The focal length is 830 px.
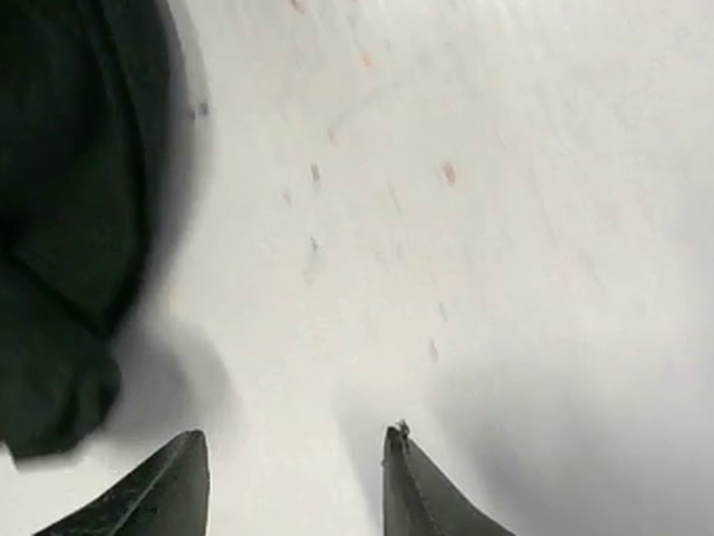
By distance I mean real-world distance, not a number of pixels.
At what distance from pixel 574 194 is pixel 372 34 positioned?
0.05 meters

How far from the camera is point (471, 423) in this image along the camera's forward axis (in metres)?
0.18

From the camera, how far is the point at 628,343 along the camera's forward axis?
160 mm

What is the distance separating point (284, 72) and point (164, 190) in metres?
0.05

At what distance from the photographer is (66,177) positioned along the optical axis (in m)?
0.21

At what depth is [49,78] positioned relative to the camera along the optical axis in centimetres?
19.2

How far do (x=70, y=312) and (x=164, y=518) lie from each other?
119 millimetres

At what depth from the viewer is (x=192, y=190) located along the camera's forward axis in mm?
202

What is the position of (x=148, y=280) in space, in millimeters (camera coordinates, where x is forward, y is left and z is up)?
(219, 56, -3)

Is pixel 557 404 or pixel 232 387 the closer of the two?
pixel 557 404

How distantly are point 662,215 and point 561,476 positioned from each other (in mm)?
60

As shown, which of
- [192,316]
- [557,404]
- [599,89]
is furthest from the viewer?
[192,316]

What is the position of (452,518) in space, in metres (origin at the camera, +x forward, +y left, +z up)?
(0.101, -0.012, -0.031)

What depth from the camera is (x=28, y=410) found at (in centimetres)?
21.2

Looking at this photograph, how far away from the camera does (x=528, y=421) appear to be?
17.5 centimetres

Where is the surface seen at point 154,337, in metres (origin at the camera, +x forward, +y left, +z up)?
(0.224, 0.056, -0.019)

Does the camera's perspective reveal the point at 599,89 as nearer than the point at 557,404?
Yes

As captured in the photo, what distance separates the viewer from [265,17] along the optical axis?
7.01 inches

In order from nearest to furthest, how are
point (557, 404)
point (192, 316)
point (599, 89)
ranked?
point (599, 89) < point (557, 404) < point (192, 316)

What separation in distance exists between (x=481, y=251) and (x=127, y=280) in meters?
0.10

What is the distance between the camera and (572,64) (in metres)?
0.15

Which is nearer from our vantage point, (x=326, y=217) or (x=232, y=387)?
(x=326, y=217)

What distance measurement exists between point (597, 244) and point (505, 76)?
0.04m
